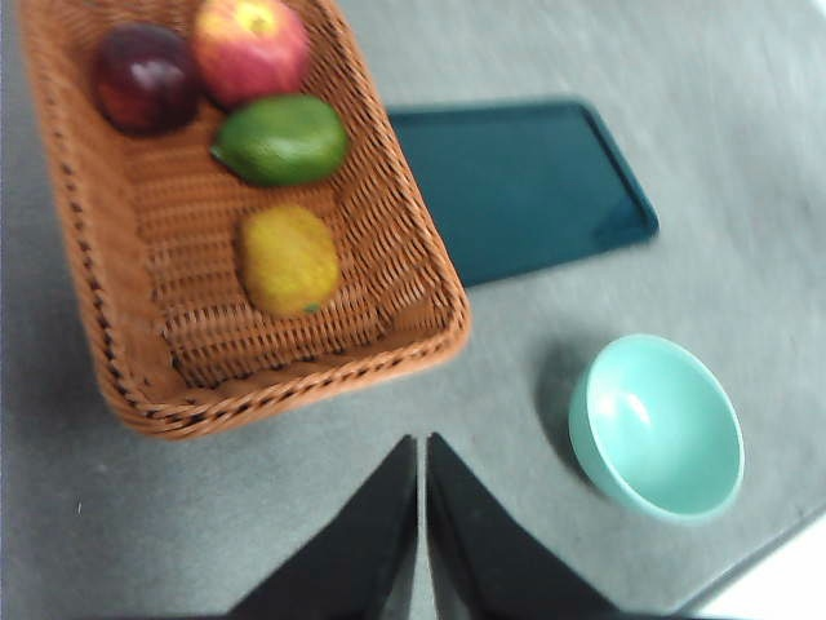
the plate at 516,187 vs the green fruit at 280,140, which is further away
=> The plate.
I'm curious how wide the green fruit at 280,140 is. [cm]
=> 5.5 centimetres.
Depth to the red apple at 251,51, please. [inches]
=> 14.2 inches.
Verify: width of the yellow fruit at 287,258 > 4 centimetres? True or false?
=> True.
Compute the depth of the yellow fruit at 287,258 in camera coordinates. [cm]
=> 32.9 centimetres.
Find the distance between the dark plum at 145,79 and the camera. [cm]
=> 33.5 centimetres.
